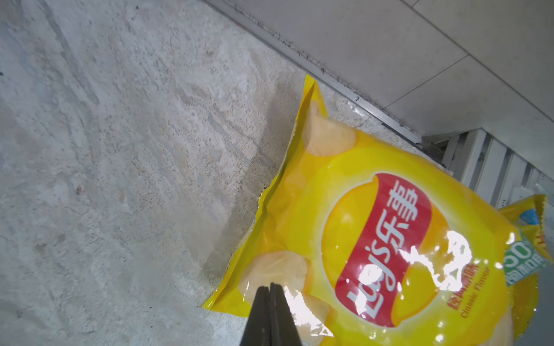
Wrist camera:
alignment offset from the gripper's centerline to the yellow bag @ <379, 243>: 6.1cm right / 1.2cm up.
the yellow bag @ <379, 243> depth from viewpoint: 10.7cm.
